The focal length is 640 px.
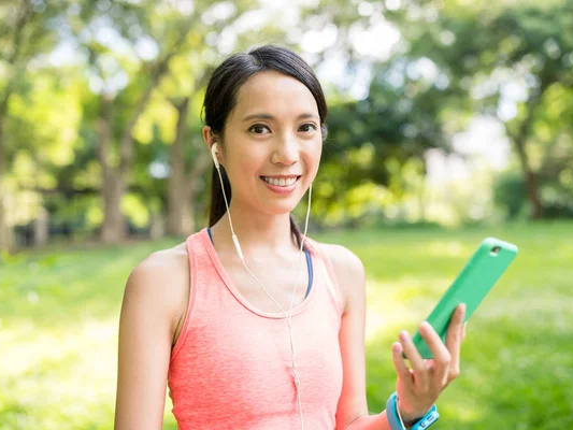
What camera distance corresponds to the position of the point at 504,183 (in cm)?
3391

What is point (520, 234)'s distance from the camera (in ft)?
53.2

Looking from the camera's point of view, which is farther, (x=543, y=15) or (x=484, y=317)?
(x=543, y=15)

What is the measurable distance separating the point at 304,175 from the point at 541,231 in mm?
16619

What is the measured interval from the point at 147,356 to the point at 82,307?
8214mm

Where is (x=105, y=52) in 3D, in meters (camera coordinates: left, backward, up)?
(5.27, -18.77, 4.75)

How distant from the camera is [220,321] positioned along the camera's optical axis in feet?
5.04

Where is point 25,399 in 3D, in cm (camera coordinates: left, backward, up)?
(213, -527, -151)

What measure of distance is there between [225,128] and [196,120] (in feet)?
86.5

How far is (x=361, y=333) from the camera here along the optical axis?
1.80 m

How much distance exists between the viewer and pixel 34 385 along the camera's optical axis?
5.68 meters

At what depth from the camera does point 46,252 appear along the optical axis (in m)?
21.1

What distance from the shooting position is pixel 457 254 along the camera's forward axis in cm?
1333

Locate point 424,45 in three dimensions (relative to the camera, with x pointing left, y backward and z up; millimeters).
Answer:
(-4399, -20417, 5413)

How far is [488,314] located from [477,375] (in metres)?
2.40

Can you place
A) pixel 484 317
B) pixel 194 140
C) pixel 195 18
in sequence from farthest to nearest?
pixel 194 140 > pixel 195 18 > pixel 484 317

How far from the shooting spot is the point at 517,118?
26.4 m

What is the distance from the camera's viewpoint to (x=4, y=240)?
19388 mm

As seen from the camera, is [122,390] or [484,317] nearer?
[122,390]

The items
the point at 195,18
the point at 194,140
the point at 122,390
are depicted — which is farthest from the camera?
the point at 194,140

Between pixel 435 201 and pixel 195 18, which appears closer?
pixel 195 18

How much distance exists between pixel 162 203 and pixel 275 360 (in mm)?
34118

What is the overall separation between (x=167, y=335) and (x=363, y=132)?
22.8 meters
